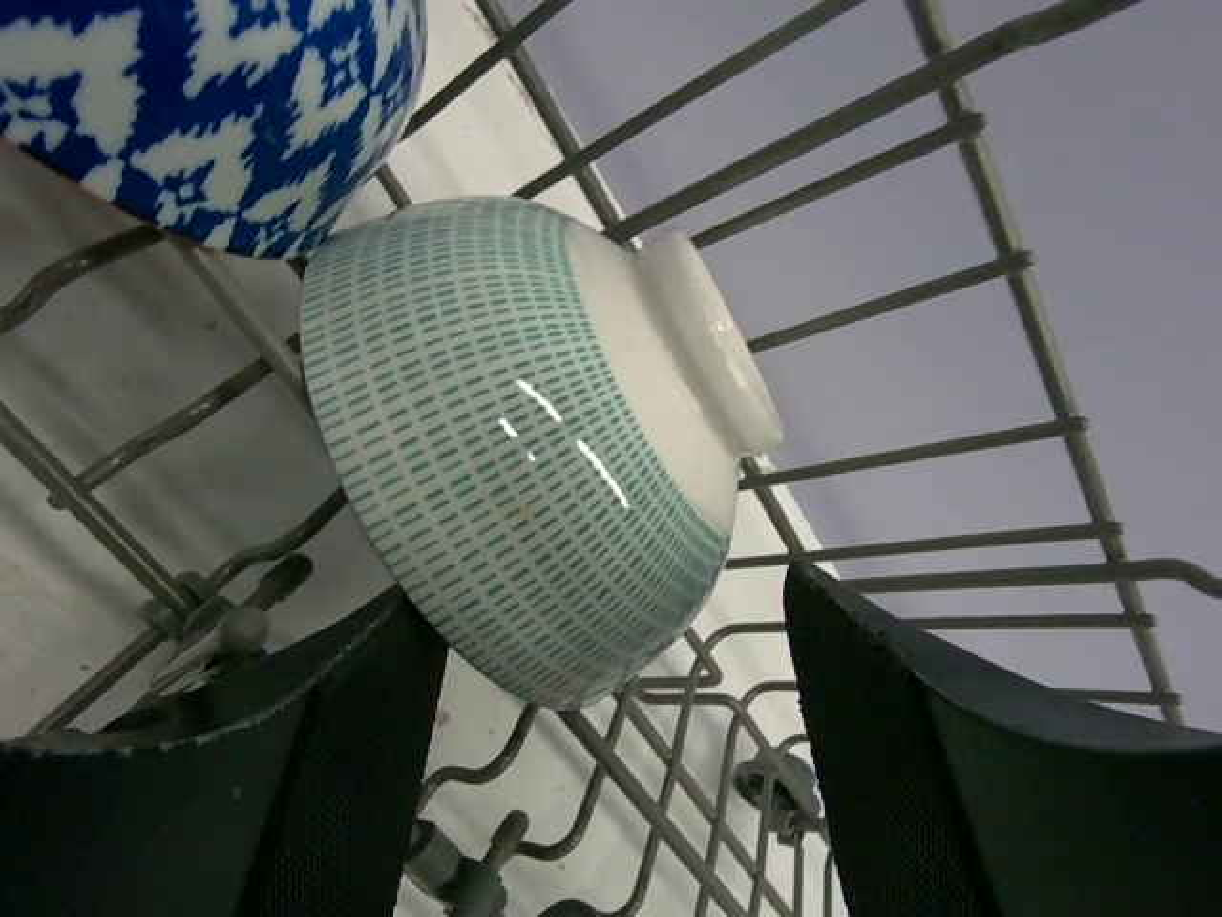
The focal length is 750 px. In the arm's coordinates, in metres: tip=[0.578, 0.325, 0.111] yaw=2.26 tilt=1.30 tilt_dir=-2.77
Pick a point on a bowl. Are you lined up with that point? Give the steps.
Bowl: at (541, 400)
Going straight down, the gripper lands at: (619, 560)
Offset right in the picture ≈ -0.040 m
Offset up in the picture ≈ 0.017 m
Picture right, in the arm's axes = (cos(yaw), sin(yaw)) = (cos(2.26), sin(2.26)) = (-0.636, 0.772)
Picture up, in the arm's axes = (-sin(yaw), cos(yaw)) = (-0.772, -0.636)
Move = offset right · picture right + offset up · picture up = -0.040 · (-0.636, 0.772) + 0.017 · (-0.772, -0.636) = (0.012, -0.042) m
Goal = tip + move = (0.578, 0.325) + (0.012, -0.042) = (0.590, 0.283) m
Distance to move = √(0.012² + (-0.042)²) = 0.044 m
Lined up (within 0.02 m)? 0.044 ≥ 0.02, so no
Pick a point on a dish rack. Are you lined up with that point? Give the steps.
Dish rack: at (694, 782)
Going straight down, the gripper lands at: (619, 560)
Offset right in the picture ≈ 0.116 m
Offset up in the picture ≈ -0.057 m
Picture right, in the arm's axes = (cos(yaw), sin(yaw)) = (cos(2.26), sin(2.26)) = (-0.636, 0.772)
Picture up, in the arm's axes = (-sin(yaw), cos(yaw)) = (-0.772, -0.636)
Move = offset right · picture right + offset up · picture up = 0.116 · (-0.636, 0.772) + (-0.057) · (-0.772, -0.636) = (-0.030, 0.126) m
Goal = tip + move = (0.578, 0.325) + (-0.030, 0.126) = (0.548, 0.451) m
Distance to move = √((-0.030)² + 0.126²) = 0.130 m
Lined up (within 0.02 m)? 0.130 ≥ 0.02, so no
